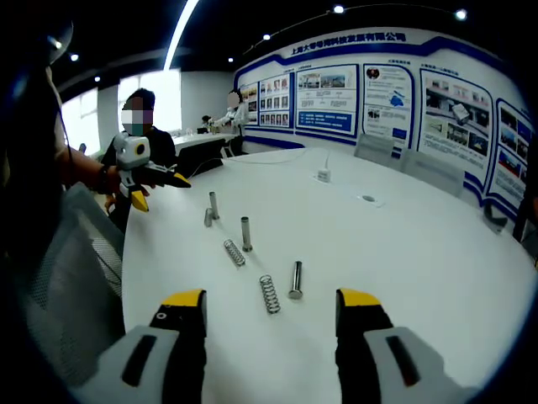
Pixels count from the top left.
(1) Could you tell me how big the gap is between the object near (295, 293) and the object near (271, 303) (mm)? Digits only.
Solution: 13
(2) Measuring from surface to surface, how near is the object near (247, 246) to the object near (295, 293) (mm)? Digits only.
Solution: 76
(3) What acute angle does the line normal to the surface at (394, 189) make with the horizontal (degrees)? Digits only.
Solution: 90
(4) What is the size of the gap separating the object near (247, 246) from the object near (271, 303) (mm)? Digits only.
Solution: 58
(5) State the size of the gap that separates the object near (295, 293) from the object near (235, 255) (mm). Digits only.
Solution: 71
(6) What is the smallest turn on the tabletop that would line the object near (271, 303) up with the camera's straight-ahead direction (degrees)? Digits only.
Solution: 13
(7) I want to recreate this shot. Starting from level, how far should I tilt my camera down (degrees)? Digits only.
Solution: 26
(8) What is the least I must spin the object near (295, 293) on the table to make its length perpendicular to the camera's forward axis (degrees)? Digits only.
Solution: 83
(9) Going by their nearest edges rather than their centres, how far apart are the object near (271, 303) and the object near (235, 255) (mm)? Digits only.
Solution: 36
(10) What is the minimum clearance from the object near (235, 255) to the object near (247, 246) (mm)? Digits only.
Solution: 11
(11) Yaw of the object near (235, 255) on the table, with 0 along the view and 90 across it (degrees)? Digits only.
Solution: 35
